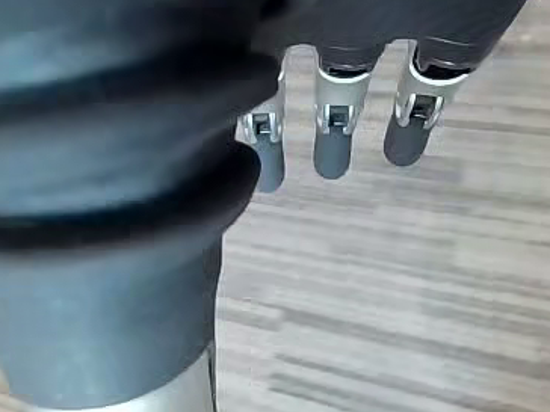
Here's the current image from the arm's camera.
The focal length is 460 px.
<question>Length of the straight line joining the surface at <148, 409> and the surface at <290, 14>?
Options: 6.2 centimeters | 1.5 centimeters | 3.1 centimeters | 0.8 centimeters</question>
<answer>6.2 centimeters</answer>
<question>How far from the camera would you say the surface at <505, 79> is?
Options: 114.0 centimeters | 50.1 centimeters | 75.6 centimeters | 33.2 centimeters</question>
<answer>50.1 centimeters</answer>
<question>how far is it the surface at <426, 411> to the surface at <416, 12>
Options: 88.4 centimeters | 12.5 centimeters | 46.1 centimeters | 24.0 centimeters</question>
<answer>46.1 centimeters</answer>
